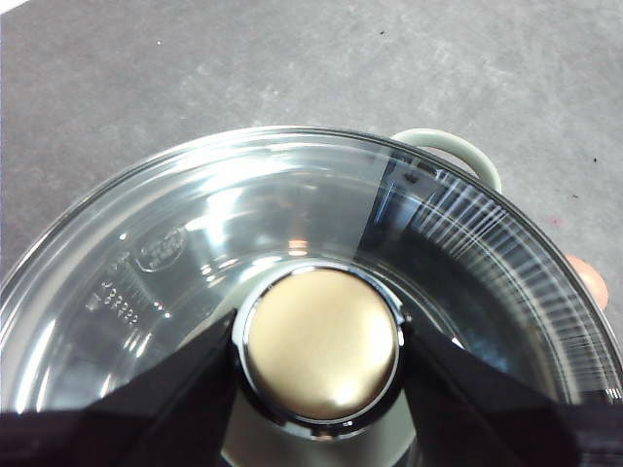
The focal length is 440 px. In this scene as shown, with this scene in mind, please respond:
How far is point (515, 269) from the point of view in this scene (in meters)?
0.20

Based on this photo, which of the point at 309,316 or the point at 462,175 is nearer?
the point at 309,316

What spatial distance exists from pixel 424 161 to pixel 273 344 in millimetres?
140

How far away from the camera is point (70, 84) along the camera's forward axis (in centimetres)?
40.4

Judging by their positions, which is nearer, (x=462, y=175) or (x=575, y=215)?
(x=462, y=175)

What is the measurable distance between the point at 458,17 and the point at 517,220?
0.38m

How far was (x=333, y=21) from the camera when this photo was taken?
476 millimetres

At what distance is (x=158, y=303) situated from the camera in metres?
0.21

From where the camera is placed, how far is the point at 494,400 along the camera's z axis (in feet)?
0.27

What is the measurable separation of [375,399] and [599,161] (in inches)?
15.99

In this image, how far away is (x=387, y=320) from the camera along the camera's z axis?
4.28 inches

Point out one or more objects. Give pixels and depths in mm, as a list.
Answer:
- knob (321, 344): 104 mm

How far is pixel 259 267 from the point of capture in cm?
23.0

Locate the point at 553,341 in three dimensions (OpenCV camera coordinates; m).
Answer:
(0.101, 0.047, 0.192)

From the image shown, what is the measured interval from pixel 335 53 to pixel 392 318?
399mm

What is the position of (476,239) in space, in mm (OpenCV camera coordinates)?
(74, 3, 209)

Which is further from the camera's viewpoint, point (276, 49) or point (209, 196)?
point (276, 49)

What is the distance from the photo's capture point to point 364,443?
4.66 inches
